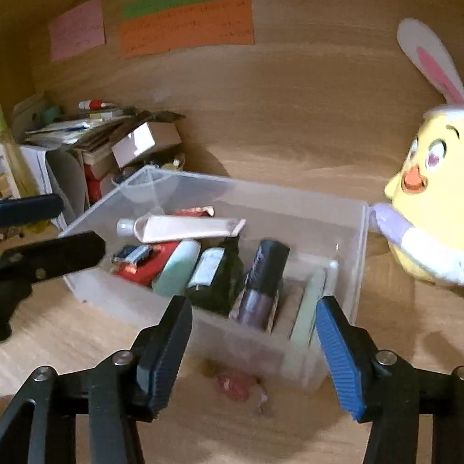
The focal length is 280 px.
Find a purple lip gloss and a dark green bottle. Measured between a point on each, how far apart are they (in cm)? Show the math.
Purple lip gloss: at (270, 258), depth ≈ 22.2 cm
Dark green bottle: at (211, 289), depth ≈ 21.6 cm
Difference across the image ≈ 5.2 cm
Depth difference = 22.2 - 21.6 = 0.6 cm
Total distance = √(difference across the image² + depth difference²) = √(5.2² + 0.6²) = 5.2 cm
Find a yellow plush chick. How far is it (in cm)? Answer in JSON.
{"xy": [457, 185], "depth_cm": 18.3}
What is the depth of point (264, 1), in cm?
25.0
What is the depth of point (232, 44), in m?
0.297
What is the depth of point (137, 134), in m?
0.334
